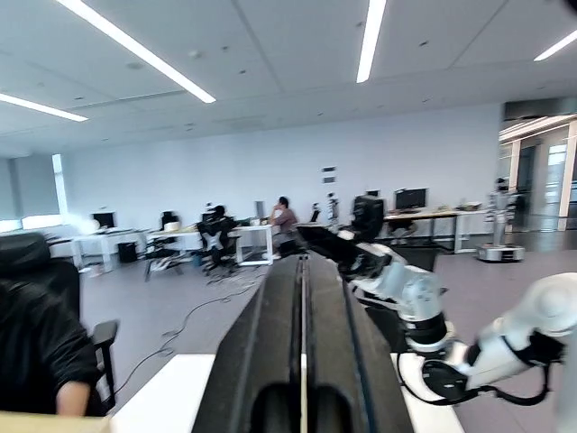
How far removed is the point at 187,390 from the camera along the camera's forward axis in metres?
0.649

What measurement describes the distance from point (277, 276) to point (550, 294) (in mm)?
393

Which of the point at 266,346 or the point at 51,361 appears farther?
the point at 51,361

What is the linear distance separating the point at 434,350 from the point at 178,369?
643mm

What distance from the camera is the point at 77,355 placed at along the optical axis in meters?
0.792

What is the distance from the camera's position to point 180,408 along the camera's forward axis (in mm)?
591

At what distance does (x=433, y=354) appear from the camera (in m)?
0.440

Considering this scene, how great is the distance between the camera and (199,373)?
0.707 metres

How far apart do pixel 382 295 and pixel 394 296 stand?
1.8cm

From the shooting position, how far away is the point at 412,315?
0.427 meters

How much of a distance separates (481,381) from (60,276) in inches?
52.84

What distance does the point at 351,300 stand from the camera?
0.071 m

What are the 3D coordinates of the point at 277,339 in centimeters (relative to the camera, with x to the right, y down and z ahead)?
(-0.5, 2.2, 6.0)

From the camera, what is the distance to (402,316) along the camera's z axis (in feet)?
1.430

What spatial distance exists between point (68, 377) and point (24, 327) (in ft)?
0.675

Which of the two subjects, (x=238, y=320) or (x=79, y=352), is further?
(x=79, y=352)

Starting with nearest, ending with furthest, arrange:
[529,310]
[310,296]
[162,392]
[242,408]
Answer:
[242,408], [310,296], [529,310], [162,392]

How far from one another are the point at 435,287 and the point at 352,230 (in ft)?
0.543

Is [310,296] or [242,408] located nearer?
[242,408]

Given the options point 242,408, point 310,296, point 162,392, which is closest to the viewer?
point 242,408

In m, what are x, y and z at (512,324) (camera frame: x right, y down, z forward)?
(0.285, 0.114, 0.363)

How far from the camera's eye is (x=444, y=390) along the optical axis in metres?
0.424

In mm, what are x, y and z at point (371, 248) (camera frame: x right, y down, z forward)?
(106, 15, 393)
